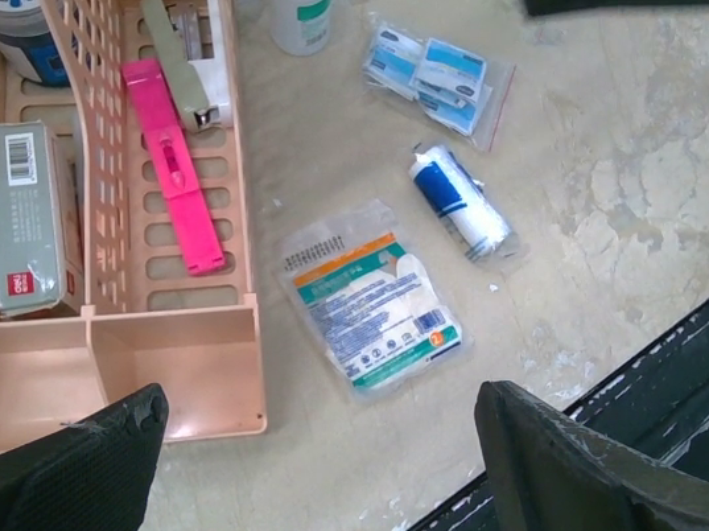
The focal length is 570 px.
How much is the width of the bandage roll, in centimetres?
3.4 cm.
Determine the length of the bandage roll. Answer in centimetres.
8.5 cm.
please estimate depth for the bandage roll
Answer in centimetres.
39.0 cm.
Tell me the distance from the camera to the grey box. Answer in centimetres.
31.7 cm.
